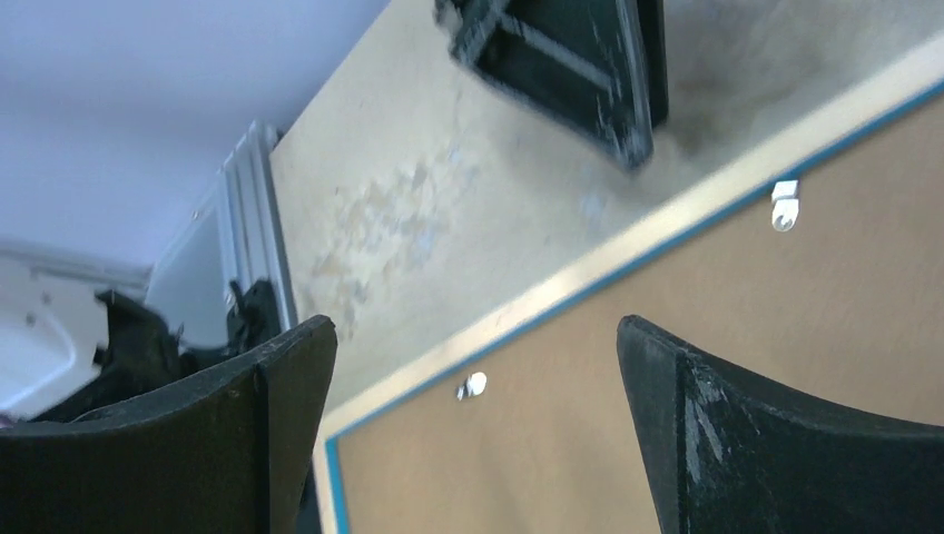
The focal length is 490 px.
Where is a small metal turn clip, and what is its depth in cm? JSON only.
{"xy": [785, 199], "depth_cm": 19.5}
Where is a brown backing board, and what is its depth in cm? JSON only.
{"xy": [810, 303], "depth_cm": 18.3}
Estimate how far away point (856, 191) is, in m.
0.182
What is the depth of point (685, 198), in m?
0.219
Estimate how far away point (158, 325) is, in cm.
33.5
